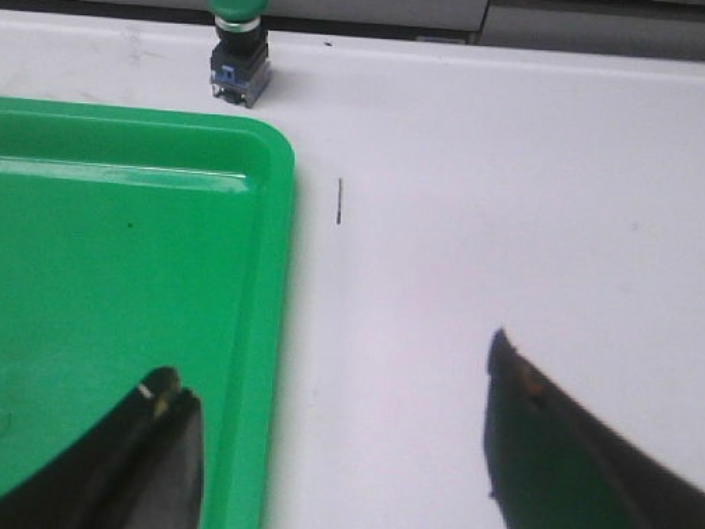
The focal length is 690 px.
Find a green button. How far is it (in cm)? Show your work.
Position in the image: (238, 0)
Edge pixels: (208, 0), (267, 0)
Size in pixels = 267 - 208 = 59 px
True size ~ 3.6 cm
Distance = focal length * true size / size in pixels = 690 * 3.6 / 59 = 42.1 cm
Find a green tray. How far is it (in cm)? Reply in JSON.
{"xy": [76, 247], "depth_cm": 39.1}
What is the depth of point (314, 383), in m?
0.352
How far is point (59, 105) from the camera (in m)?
0.419
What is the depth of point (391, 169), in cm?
44.8
